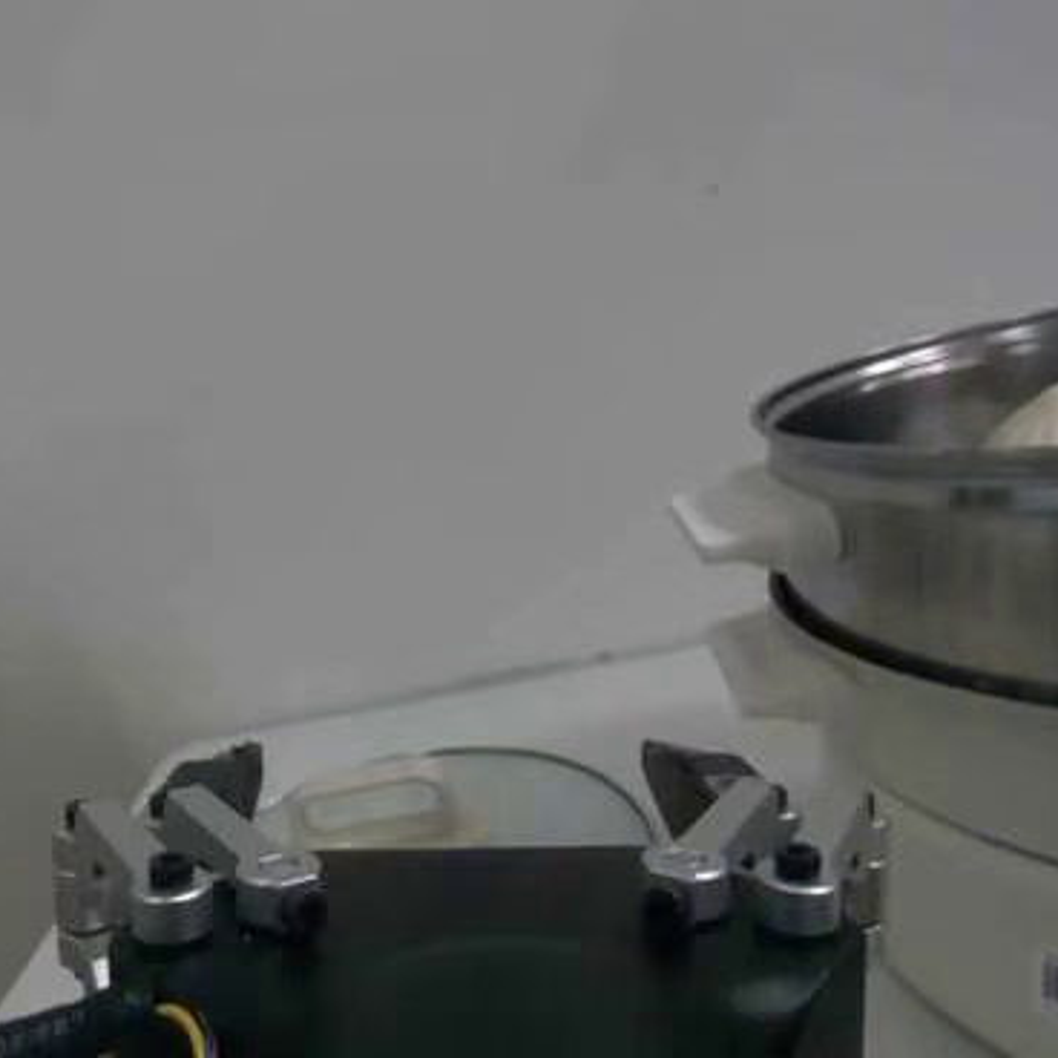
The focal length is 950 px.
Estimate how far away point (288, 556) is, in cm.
73.1
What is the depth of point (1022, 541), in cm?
25.1
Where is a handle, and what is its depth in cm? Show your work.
Position in the image: (757, 524)
Opposite edges: (677, 518), (835, 518)
Size in the image = 835 - 677 = 158 px
Physical size ≈ 5.7 cm
Distance = focal length * physical size / size in the image = 950 * 5.7 / 158 = 34.3 cm
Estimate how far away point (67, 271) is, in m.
0.687
